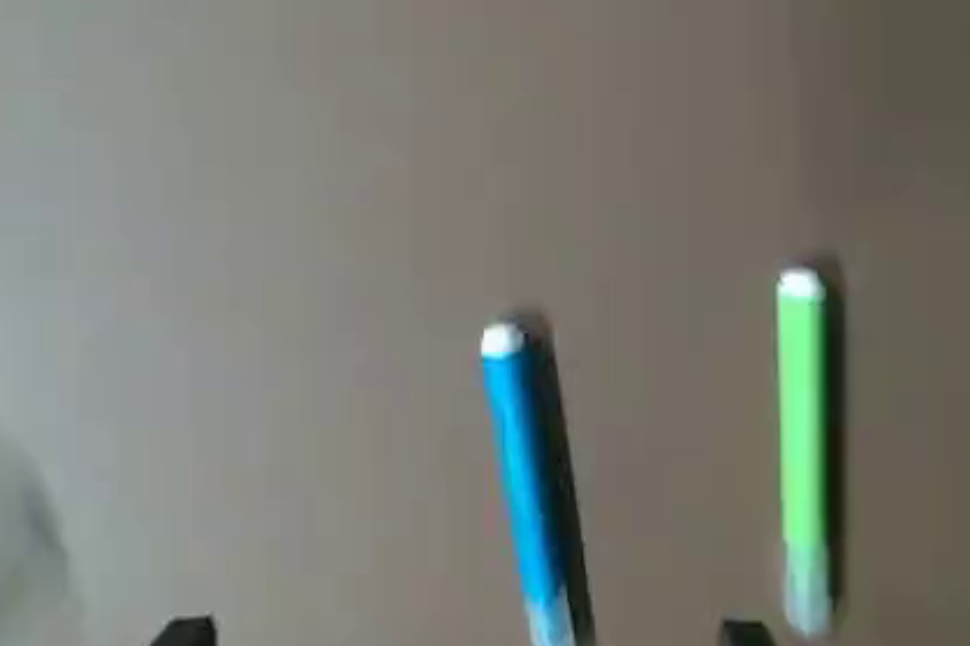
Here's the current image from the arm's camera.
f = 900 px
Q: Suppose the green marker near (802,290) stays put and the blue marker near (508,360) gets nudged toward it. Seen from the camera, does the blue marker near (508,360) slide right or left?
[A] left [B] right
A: B
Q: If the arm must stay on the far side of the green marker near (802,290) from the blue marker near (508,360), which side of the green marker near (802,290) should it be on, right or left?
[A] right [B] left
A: A
